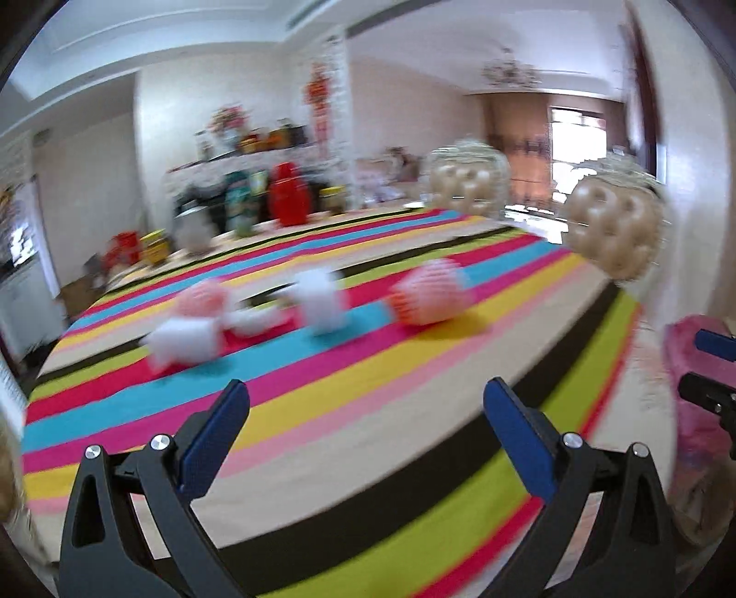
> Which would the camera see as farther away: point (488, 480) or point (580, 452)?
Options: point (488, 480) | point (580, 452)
point (488, 480)
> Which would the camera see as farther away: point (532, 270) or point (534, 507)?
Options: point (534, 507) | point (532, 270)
point (532, 270)
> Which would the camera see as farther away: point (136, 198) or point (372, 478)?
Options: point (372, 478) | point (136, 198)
point (136, 198)
